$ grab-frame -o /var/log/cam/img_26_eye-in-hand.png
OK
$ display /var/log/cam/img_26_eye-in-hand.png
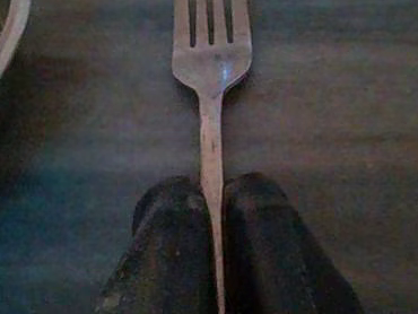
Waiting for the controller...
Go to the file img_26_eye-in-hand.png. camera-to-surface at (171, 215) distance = 0.078 meters
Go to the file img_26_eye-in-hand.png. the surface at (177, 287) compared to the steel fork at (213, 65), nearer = the surface at (177, 287)
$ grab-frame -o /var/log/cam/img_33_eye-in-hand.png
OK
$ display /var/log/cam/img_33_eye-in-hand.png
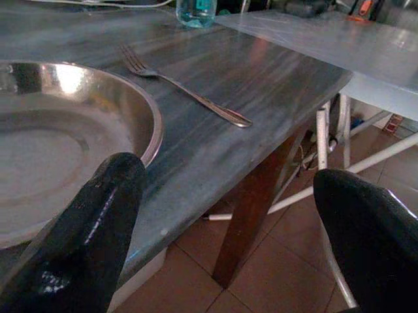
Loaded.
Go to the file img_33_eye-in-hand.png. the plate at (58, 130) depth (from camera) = 0.185 meters
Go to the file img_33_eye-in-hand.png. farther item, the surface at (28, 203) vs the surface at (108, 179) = the surface at (28, 203)
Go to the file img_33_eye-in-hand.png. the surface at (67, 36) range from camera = 0.327 meters
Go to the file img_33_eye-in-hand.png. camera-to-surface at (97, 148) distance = 0.179 meters
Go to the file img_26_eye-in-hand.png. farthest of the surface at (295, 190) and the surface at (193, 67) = the surface at (193, 67)
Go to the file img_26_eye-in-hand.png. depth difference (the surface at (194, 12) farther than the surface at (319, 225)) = 0.043 meters
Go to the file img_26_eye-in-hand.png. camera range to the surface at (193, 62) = 0.131 meters
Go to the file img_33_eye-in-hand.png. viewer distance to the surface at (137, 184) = 0.092 meters
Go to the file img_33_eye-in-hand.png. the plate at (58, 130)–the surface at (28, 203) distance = 0.064 meters
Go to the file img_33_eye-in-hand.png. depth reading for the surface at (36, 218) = 0.134 meters
